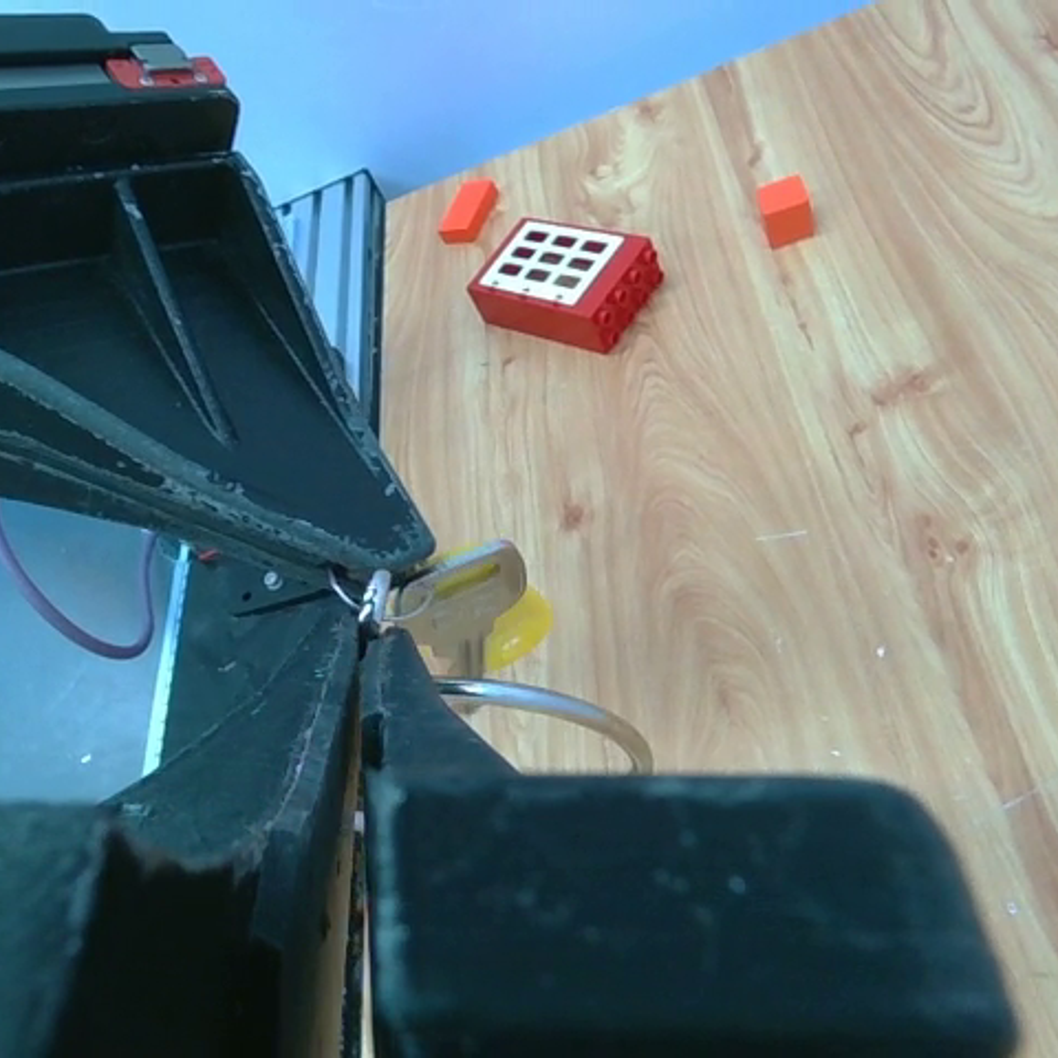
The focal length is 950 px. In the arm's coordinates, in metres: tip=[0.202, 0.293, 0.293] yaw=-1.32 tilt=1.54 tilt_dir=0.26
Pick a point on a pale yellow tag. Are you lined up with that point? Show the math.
Pale yellow tag: at (523, 631)
Spot straight below the gripper: (691, 995)
Gap right in the image ≈ 0.017 m (measured in the arm's xy plane; from this camera angle, the point appears left of the landing spot)
Gap up in the image ≈ 0.014 m
Image right, in the arm's axes = (cos(yaw), sin(yaw)) = (cos(-1.32), sin(-1.32)) = (0.248, -0.969)
Image up, in the arm's axes = (-sin(yaw), cos(yaw)) = (0.969, 0.248)
Move = gap right × image right + gap up × image up = 0.017 × (0.248, -0.969) + 0.014 × (0.969, 0.248) = (0.018, -0.013) m
Target = tip + move = (0.202, 0.293) + (0.018, -0.013) = (0.220, 0.280) m
Length of the move = √(0.018² + (-0.013)²) = 0.022 m
Lined up (within 0.02 m)? 0.022 ≥ 0.02, so no
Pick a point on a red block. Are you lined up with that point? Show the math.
Red block: at (563, 278)
Spot straight below the gripper: (691, 995)
Gap right in the image ≈ 0.002 m
Gap up in the image ≈ 0.375 m
Image right, in the arm's axes = (cos(yaw), sin(yaw)) = (cos(-1.32), sin(-1.32)) = (0.248, -0.969)
Image up, in the arm's axes = (-sin(yaw), cos(yaw)) = (0.969, 0.248)
Move = gap right × image right + gap up × image up = 0.002 × (0.248, -0.969) + 0.375 × (0.969, 0.248) = (0.364, 0.091) m
Target = tip + move = (0.202, 0.293) + (0.364, 0.091) = (0.566, 0.384) m
Length of the move = √(0.364² + 0.091²) = 0.375 m
Lined up (within 0.02 m)? 0.375 ≥ 0.02, so no
